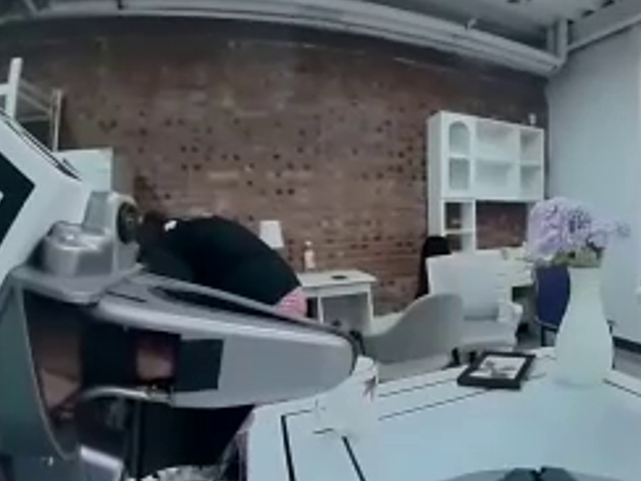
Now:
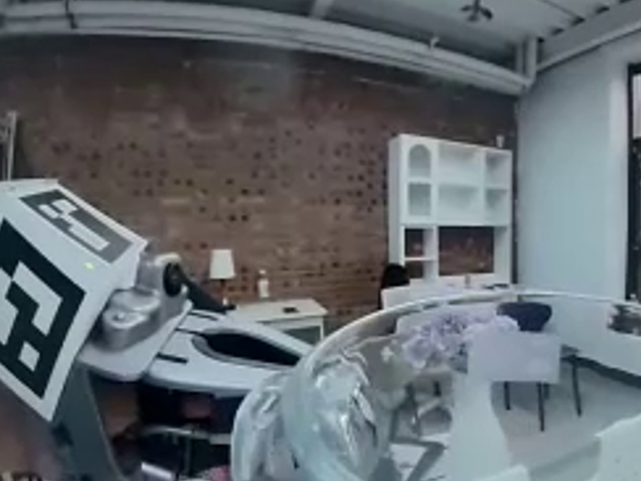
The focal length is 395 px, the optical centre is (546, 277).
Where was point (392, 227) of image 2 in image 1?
[432, 201]
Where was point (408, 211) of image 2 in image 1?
[448, 186]
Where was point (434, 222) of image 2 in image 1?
[472, 196]
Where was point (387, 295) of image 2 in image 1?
[429, 266]
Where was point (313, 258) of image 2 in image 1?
[357, 231]
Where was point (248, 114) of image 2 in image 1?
[293, 92]
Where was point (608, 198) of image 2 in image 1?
[638, 174]
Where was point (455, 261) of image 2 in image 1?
[492, 235]
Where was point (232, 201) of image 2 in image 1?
[278, 175]
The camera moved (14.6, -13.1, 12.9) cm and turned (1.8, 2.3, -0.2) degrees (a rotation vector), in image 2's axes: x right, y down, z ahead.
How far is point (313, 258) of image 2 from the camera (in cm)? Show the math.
Match in image 1: (357, 231)
Lens distortion: too large to triangulate
Estimated depth: about 264.8 cm
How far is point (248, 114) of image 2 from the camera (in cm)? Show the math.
Match in image 1: (293, 92)
Lens distortion: too large to triangulate
Estimated depth: about 222.9 cm
